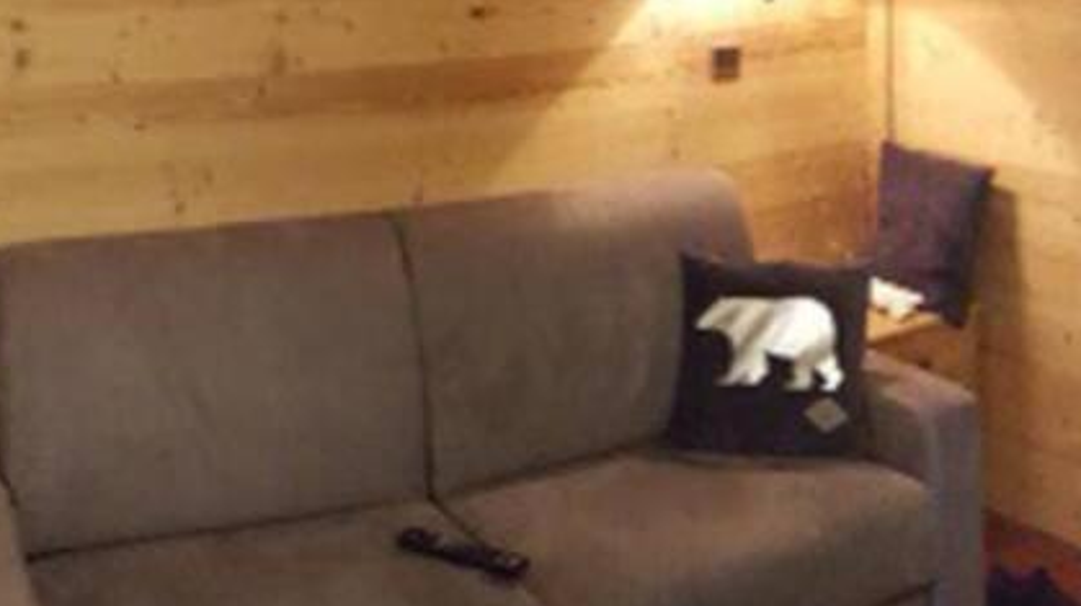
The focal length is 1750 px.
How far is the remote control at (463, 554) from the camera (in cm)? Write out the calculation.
Opposite edges: (397, 532), (531, 570)
Physical span across the view ≈ 23.9 cm
Span in pixels = sqrt((531 - 397)^2 + (570 - 532)^2) = 139 px
Distance from the camera = focal length * physical span / span in pixels = 1750 * 23.9 / 139 = 300.9 cm
